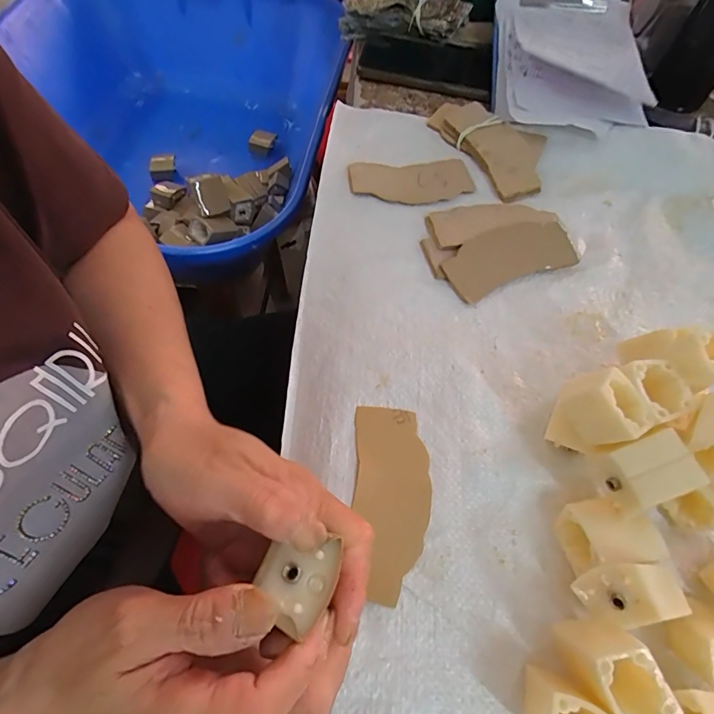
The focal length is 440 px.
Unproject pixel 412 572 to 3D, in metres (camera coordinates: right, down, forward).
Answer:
(0.031, 0.120, 0.246)

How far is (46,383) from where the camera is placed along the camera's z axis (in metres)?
0.212

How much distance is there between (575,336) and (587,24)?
0.367 metres

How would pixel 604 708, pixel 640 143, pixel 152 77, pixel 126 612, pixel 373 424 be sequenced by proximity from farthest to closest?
pixel 152 77, pixel 640 143, pixel 373 424, pixel 604 708, pixel 126 612

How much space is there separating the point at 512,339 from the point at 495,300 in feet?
0.117

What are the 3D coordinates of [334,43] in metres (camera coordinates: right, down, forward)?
(-0.037, -0.509, 0.713)

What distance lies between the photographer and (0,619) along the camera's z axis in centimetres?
21.6

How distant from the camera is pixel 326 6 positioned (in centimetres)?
70.2

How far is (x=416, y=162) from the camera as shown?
404mm

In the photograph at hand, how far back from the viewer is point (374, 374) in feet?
0.987

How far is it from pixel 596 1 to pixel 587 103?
0.178 meters

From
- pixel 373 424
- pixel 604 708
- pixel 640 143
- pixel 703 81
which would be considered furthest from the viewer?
pixel 703 81

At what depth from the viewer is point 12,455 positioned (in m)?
0.200

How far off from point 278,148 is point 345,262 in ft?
1.900

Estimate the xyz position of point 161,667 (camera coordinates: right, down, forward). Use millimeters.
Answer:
(-71, 112, 158)

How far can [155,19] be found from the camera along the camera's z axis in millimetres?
765

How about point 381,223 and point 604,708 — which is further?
point 381,223

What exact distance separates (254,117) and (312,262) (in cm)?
63.3

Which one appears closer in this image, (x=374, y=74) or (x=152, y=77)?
(x=374, y=74)

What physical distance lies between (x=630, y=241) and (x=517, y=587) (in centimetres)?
31.0

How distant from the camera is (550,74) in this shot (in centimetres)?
43.2

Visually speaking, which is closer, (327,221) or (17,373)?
(17,373)

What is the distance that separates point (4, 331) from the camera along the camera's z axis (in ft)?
0.625
